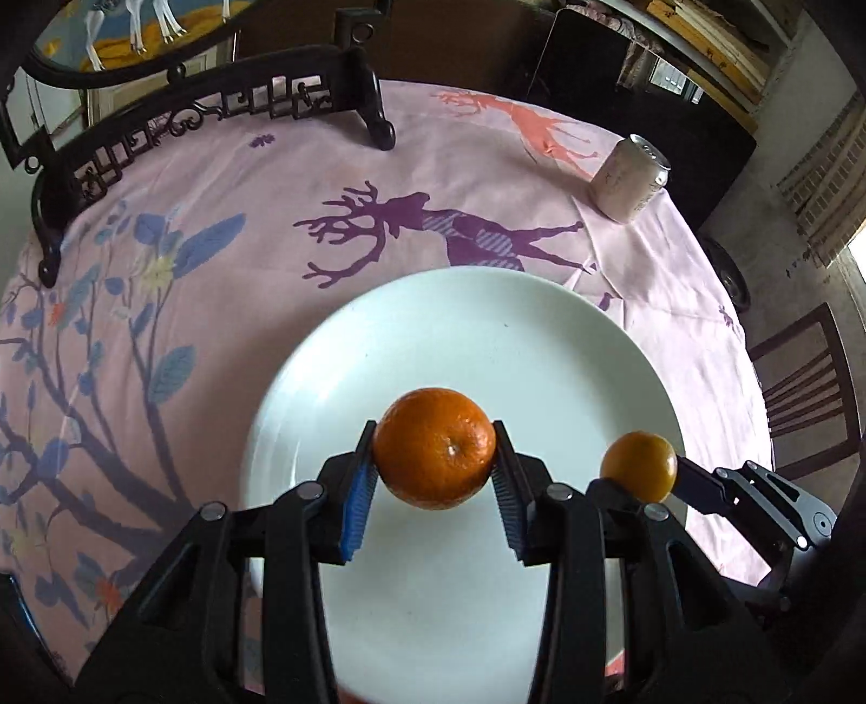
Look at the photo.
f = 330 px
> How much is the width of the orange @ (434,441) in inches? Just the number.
1.5
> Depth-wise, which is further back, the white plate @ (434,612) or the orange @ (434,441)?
white plate
